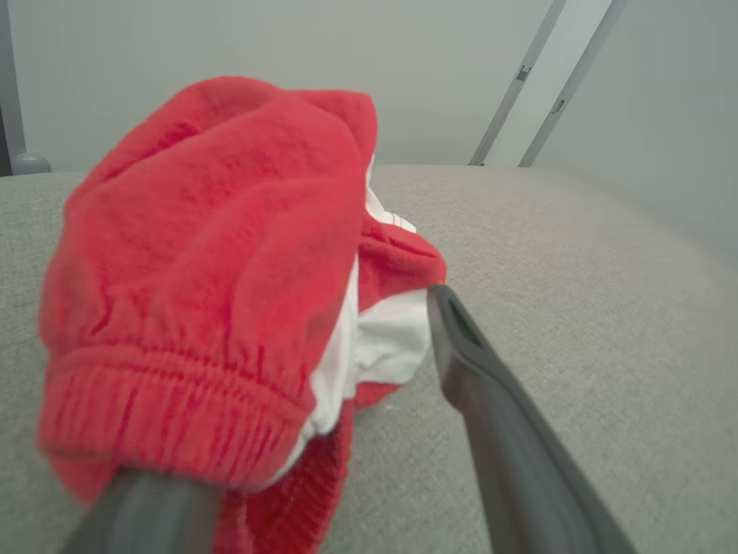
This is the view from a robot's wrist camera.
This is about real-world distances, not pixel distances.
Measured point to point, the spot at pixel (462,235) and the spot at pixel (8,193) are 0.32 m apart.
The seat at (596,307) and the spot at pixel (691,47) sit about 0.77 m from each other.
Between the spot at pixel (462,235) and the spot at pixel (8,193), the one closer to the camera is the spot at pixel (8,193).
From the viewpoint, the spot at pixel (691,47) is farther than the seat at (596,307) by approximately 0.41 m.
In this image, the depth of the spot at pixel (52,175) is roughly 0.24 m.
